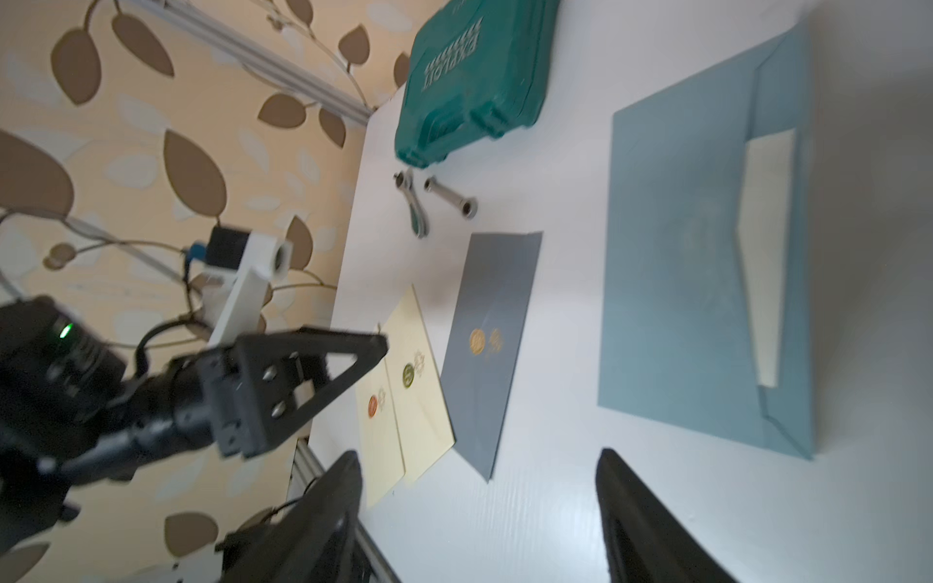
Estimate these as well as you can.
<question>Suppose the picture is rotated 360 degrees. Which side of the gripper would the blue envelope located at <682, 365> then be on, left or right?</question>
<answer>right</answer>
<question>Horizontally in the camera view, the space between the blue envelope located at <682, 365> and the round gold seal located at <477, 338> lies on which side of the round gold seal located at <477, 338>, left or right?</question>
<answer>right</answer>
